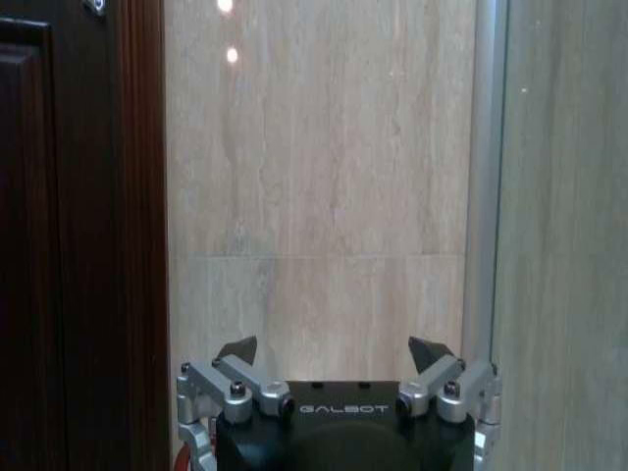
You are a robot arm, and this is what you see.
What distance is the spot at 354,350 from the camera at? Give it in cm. Close to 52.3 cm.
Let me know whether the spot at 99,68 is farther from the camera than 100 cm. nope
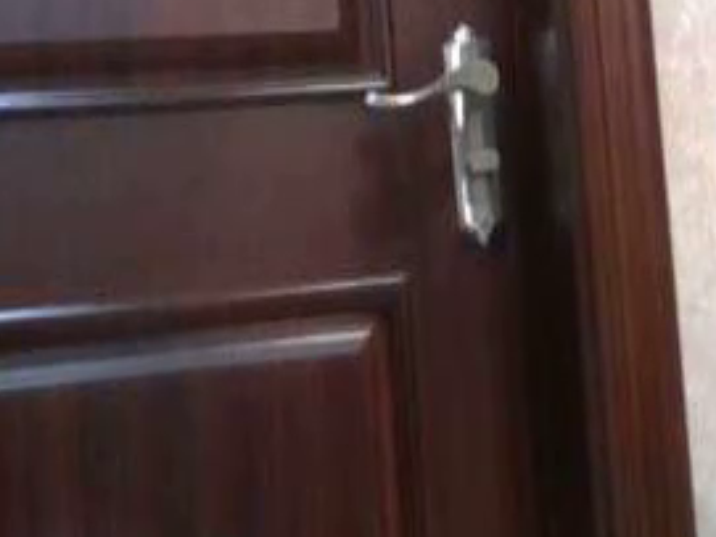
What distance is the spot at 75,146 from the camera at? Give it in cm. Close to 72.2 cm.
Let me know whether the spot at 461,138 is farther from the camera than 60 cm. yep
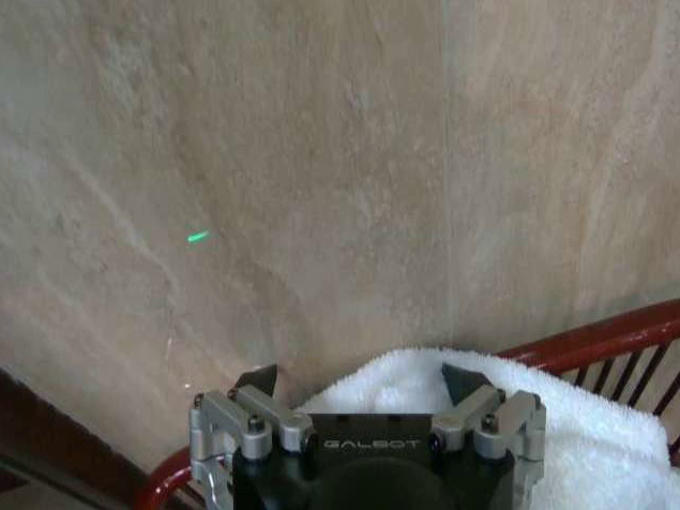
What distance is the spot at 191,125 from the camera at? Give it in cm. Close to 13.3 cm.
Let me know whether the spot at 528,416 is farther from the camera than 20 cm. nope
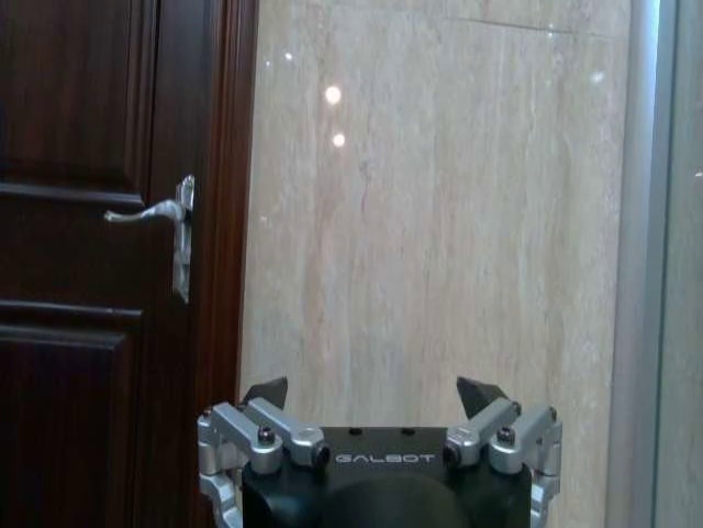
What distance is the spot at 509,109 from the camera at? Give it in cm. Close to 47.4 cm.
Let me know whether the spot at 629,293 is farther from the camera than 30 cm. yep
